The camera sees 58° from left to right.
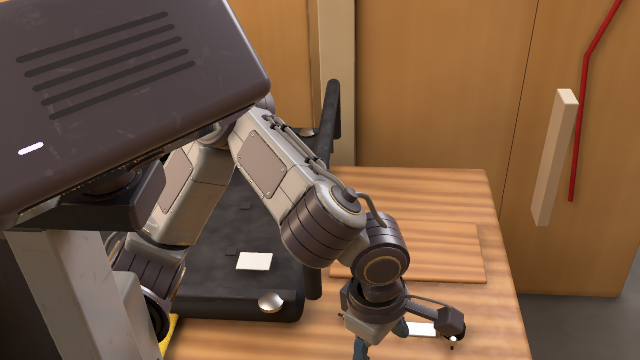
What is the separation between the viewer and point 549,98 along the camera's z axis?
1693 millimetres

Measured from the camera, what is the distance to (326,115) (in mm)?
1386

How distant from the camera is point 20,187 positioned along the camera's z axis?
275 mm

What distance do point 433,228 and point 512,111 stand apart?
1.864 ft

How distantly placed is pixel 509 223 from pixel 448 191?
57.3 cm

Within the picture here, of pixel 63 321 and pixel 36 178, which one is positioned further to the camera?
pixel 63 321

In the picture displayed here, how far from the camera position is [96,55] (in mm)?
308

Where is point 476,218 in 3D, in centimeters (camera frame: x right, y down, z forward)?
(38.2, 9.4, 141.5)

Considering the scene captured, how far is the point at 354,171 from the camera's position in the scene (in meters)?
1.60

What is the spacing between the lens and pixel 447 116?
1.76 m

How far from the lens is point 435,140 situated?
181.1cm

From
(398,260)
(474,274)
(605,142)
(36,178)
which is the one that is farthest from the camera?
(605,142)

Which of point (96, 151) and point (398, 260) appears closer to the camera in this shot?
point (96, 151)

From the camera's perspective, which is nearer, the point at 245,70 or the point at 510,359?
the point at 245,70

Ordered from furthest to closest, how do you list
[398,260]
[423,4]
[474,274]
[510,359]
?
[423,4] → [474,274] → [510,359] → [398,260]

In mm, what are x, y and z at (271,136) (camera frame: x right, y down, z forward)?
(-52, -47, 623)

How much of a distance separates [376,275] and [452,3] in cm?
116.6

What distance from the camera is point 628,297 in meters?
2.13

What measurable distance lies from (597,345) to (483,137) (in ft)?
2.74

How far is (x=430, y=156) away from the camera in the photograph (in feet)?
6.06

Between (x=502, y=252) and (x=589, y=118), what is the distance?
2.154 feet

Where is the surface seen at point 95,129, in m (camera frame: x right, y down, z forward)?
(-0.116, -0.026, 0.299)

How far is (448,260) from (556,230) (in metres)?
0.86
